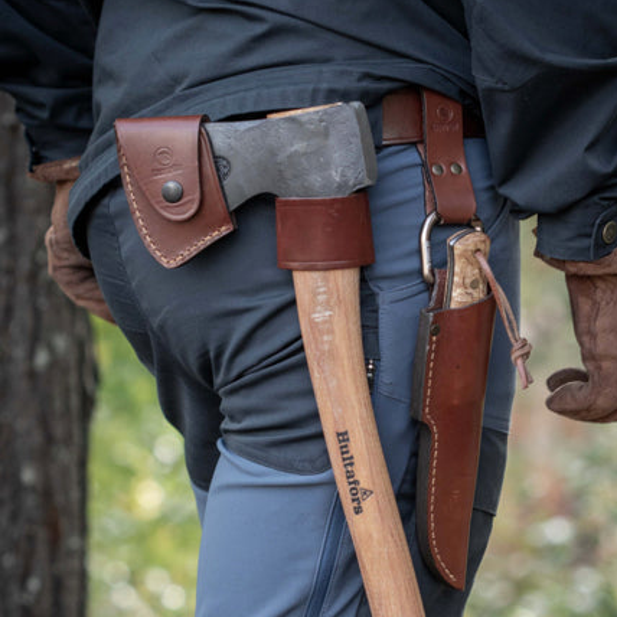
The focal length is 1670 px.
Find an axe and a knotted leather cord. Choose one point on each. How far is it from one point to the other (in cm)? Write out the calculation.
Axe: pixel (336, 368), depth ≈ 103.5 cm
Knotted leather cord: pixel (508, 322), depth ≈ 107.8 cm
Difference across the image ≈ 11.4 cm
Depth difference = 107.8 - 103.5 = 4.3 cm
Straight-line distance = √(difference across the image² + depth difference²) = √(11.4² + 4.3²) = 12.2 cm
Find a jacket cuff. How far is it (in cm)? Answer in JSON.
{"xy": [590, 228], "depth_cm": 106.0}
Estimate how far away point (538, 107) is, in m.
1.04
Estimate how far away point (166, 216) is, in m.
1.04
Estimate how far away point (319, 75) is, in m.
1.05
